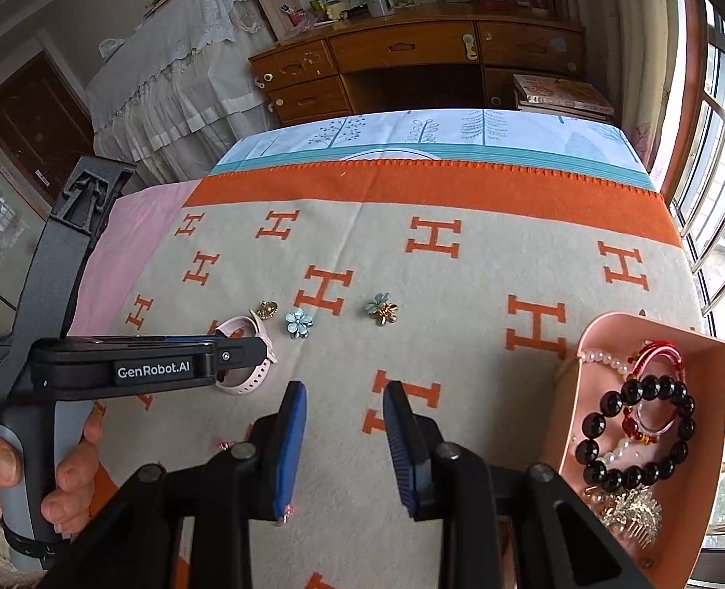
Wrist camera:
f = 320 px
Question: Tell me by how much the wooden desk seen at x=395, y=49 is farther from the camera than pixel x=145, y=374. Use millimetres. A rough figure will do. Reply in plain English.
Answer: Along the viewing axis, the wooden desk seen at x=395, y=49 lies beyond pixel x=145, y=374 by 699 mm.

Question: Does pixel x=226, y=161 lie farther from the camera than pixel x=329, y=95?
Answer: no

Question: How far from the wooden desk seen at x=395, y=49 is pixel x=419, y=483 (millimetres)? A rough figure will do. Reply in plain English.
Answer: As the crow flies, pixel x=419, y=483 to the wooden desk seen at x=395, y=49 is 1119 mm.

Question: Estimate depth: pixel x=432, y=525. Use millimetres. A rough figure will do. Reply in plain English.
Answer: The depth at pixel x=432, y=525 is 149 mm.

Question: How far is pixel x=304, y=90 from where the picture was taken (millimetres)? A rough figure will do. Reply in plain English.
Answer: Pixel x=304, y=90 has a depth from the camera of 1026 mm.

